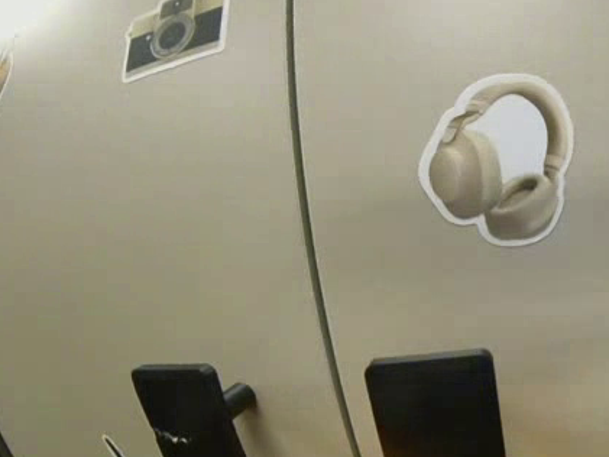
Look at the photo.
Checking: how far is the point at (261, 146) from my camera right now?
[A] 9 inches [B] 6 inches [C] 4 inches

[B]

What's the distance from my viewpoint to the black vertical handle @ (433, 431)?
[A] 4 inches [B] 2 inches

[A]

depth of the point at (169, 392)
[A] 5 inches [B] 2 inches [C] 1 inch [D] 10 inches

[A]

If I drew a straight line from the black vertical handle @ (433, 431) to the point at (505, 187), how long would it be?
[A] 5 inches [B] 3 inches

[B]

Say which is nearer to the lens: the point at (336, 298) or the point at (106, 433).
[A] the point at (106, 433) [B] the point at (336, 298)

[B]

In the actual world, the point at (214, 26) is how far from the point at (103, 161)? Roughly is fine.

3 inches.

Check if the point at (214, 26) is closer to camera than the point at (505, 187).
[A] Yes [B] No

[B]

Work out how far the point at (103, 161) is from the camera's viewpoint.
[A] 14 inches [B] 7 inches

[B]

